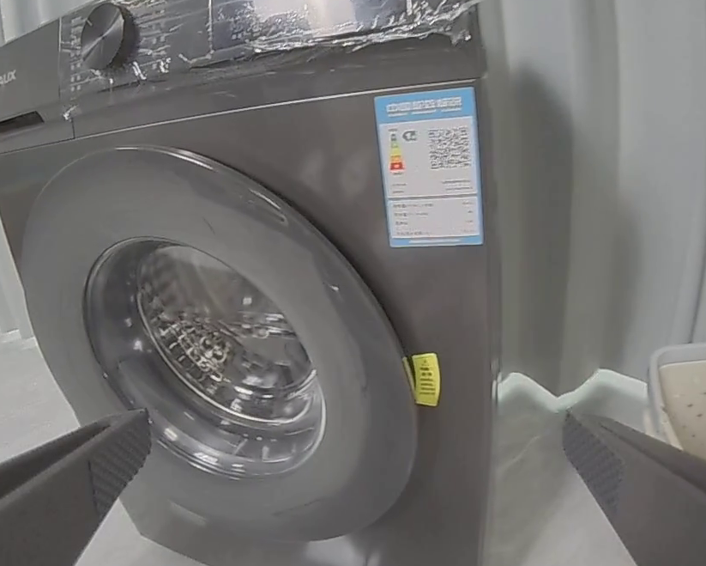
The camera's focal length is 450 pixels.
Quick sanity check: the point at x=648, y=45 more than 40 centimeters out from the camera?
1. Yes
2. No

1

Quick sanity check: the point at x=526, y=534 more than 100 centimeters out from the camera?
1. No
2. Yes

1

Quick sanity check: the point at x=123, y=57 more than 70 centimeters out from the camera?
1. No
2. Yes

1

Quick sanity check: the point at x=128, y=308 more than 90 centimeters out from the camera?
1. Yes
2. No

2

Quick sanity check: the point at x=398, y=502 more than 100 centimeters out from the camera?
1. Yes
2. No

2

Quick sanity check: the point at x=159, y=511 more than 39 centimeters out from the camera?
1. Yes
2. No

1

